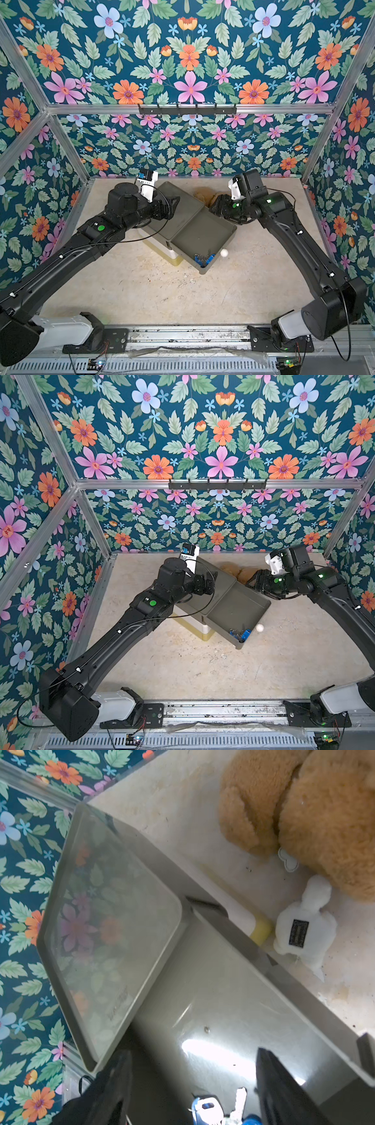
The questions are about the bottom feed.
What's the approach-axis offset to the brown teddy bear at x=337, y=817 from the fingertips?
5.0 inches forward.

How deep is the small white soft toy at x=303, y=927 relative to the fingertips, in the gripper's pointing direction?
The small white soft toy at x=303, y=927 is 6.9 inches ahead.

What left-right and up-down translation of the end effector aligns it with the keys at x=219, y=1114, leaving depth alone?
The offset is 1.2 inches to the right and 6.0 inches down.

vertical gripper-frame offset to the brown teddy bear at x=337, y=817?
Just 3.6 inches up.

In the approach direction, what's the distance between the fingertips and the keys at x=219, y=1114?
The keys at x=219, y=1114: 2.3 inches.

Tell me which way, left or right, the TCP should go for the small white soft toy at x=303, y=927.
For the small white soft toy at x=303, y=927, it's right.

